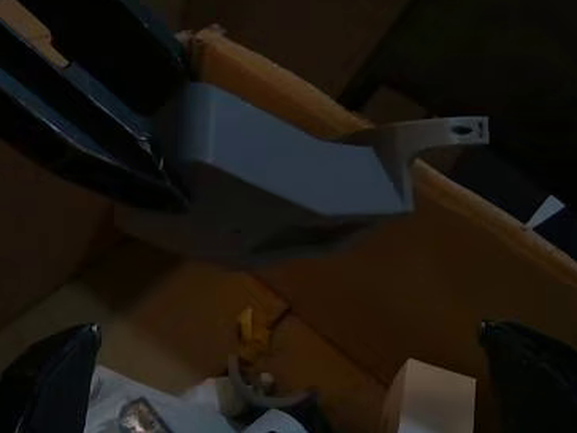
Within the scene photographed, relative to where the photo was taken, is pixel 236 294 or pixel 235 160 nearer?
pixel 235 160

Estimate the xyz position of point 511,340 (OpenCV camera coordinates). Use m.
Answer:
(0.035, 0.020, 0.104)

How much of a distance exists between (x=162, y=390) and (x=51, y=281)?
94 millimetres

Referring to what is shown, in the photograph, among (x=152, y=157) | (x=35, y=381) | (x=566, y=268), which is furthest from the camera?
(x=566, y=268)

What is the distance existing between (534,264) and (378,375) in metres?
0.131

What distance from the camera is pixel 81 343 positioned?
3.88 inches

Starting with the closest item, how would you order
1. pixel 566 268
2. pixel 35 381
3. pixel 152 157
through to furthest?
1. pixel 35 381
2. pixel 152 157
3. pixel 566 268

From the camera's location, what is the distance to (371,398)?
39.4cm

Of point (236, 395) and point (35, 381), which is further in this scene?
point (236, 395)

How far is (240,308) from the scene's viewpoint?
412 mm

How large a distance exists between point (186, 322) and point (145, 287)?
3.7cm

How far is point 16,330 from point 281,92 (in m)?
0.202

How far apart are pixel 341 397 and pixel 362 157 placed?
24.5 centimetres

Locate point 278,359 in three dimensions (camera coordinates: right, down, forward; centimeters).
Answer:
(-0.6, 8.8, 39.4)

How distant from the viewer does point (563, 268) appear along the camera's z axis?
0.310 m

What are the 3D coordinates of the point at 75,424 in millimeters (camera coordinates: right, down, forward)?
(-31, 30, 91)

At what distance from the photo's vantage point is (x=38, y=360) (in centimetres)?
8.7

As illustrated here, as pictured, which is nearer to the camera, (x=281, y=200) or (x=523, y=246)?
(x=281, y=200)

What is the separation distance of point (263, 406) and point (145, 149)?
23.5cm

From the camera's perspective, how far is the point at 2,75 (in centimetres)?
13.0

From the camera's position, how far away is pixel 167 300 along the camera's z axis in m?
0.402

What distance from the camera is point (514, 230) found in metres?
0.320

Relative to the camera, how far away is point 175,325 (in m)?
0.390
